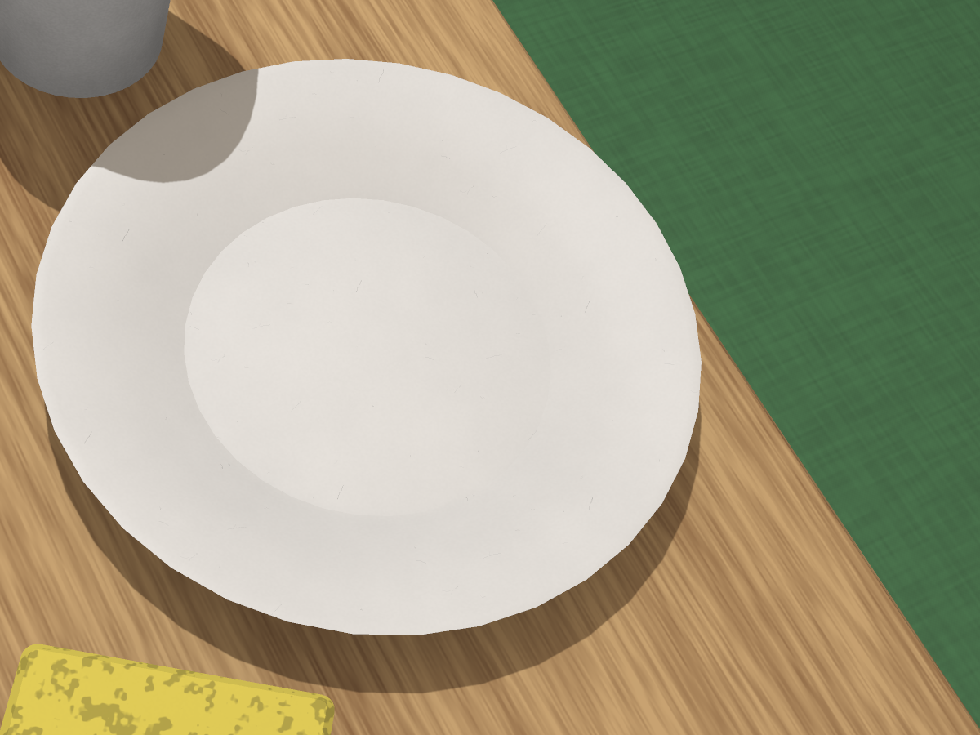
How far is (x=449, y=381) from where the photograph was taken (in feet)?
1.483

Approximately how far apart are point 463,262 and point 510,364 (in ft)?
0.112

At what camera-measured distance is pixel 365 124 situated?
1.573 ft

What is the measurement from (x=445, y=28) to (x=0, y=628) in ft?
0.749

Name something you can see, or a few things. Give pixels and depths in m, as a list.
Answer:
- plate [366,347]: 0.453 m

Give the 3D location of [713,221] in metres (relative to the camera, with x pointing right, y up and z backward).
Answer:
(0.195, 0.127, -1.483)

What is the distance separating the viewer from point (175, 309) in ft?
1.462

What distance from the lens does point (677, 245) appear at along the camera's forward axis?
4.797 feet

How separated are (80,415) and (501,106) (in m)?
0.153

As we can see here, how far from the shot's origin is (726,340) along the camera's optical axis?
142.2cm

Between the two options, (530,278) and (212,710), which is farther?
(530,278)

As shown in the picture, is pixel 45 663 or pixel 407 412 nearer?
pixel 45 663

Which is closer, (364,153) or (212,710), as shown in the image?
(212,710)

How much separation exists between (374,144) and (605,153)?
1036mm

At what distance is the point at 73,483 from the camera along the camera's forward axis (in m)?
0.422

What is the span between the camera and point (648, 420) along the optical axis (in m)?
0.444

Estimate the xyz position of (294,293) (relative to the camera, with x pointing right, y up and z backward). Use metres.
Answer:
(-0.053, 0.020, -0.457)

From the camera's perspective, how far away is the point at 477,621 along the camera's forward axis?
40.3 centimetres
